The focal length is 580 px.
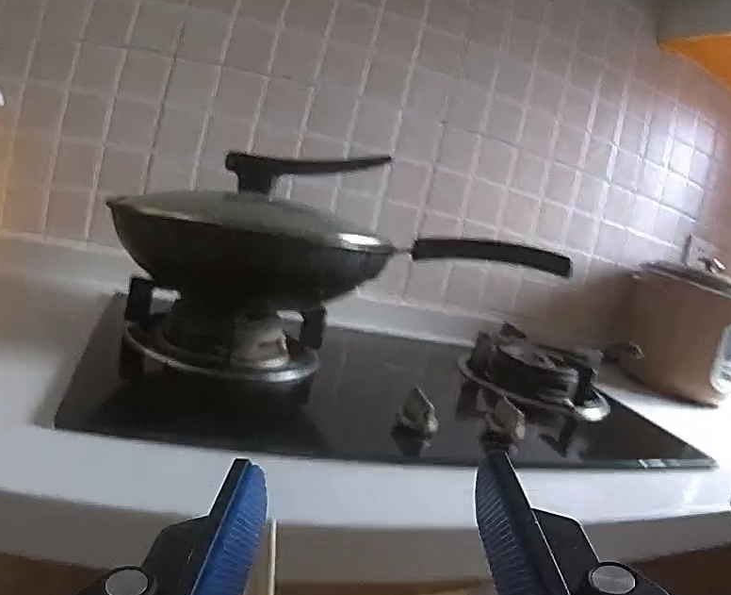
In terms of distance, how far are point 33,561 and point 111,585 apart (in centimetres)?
31.1

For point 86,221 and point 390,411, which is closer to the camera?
point 390,411

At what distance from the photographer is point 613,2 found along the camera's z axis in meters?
0.966

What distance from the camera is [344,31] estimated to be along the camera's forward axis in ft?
2.779

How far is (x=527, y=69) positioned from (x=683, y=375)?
61.7 cm

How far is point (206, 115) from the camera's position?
818 mm

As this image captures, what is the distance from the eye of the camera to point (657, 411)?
0.821 m

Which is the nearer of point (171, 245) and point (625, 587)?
point (625, 587)

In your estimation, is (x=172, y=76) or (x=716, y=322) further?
(x=716, y=322)

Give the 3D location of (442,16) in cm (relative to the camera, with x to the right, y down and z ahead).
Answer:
(12.6, -47.1, 88.4)

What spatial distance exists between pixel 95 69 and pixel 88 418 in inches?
23.28

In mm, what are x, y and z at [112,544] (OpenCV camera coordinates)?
(-155, 149, 307)

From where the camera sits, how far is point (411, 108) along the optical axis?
35.80 inches

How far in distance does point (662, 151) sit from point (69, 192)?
111.5 cm

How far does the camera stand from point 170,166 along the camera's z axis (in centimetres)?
82.0

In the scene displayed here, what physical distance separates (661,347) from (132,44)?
102.8 cm

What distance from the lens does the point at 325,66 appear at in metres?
0.853

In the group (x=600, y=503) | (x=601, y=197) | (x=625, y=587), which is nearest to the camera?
(x=625, y=587)

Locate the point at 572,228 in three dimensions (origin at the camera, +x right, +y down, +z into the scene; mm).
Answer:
(392, -134, 1052)

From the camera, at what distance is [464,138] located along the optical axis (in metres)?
0.947

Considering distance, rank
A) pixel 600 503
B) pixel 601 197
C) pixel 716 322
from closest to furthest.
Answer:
pixel 600 503
pixel 716 322
pixel 601 197

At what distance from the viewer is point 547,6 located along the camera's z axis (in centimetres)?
93.1

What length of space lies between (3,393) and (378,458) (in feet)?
1.014
